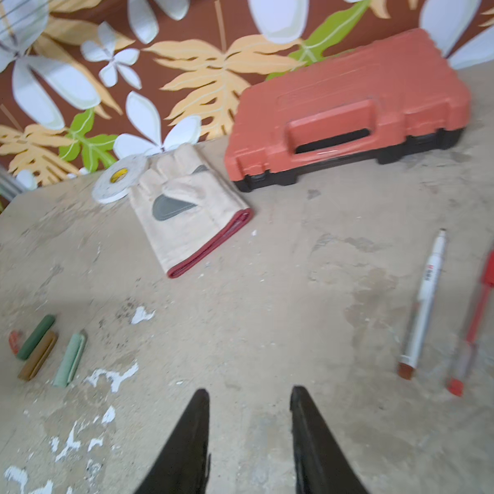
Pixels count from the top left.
How far must the jaws travel forward to reach the level of the orange case at (349, 107)? Report lengths in mm. Roughly is fine. The orange case at (349, 107): 290 millimeters.
Before approaching the orange case at (349, 107), how far must I move horizontally and vertically to be lined up? Report lengths in mm. Roughly is fine. Adjust 115 millimeters right and 79 millimeters up.
